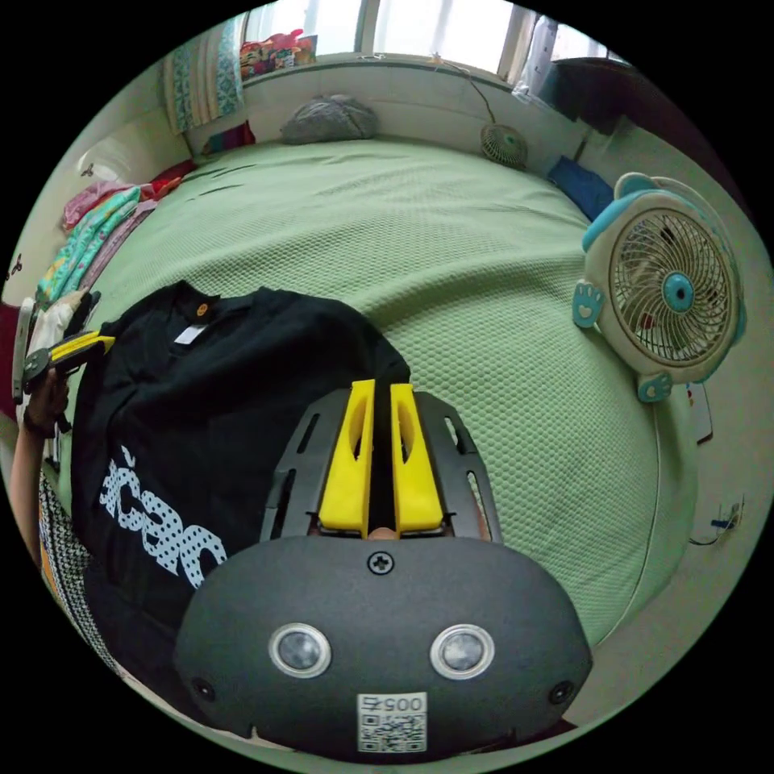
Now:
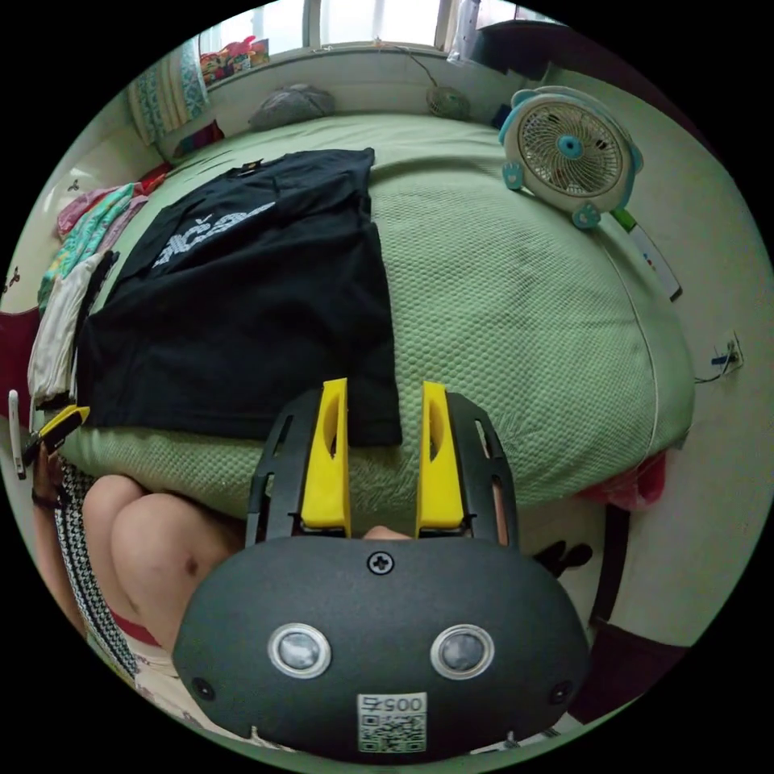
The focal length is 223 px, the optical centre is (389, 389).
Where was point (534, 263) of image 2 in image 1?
[565, 520]
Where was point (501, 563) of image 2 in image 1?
on the gripper
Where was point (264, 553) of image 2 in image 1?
on the gripper
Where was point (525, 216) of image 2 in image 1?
[587, 410]
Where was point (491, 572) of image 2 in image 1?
on the gripper
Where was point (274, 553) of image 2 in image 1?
on the gripper
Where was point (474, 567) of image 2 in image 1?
on the gripper
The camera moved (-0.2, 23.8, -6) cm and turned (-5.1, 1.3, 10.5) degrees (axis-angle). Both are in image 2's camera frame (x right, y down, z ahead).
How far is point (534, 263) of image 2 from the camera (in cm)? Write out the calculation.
Match in image 1: (565, 520)
Lens distortion: too large to triangulate
Depth by eye ≈ 22.3 cm
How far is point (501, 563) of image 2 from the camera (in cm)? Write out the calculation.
Match in image 1: it moves with the camera, so can't triangulate
Depth by eye ≈ 4.2 cm
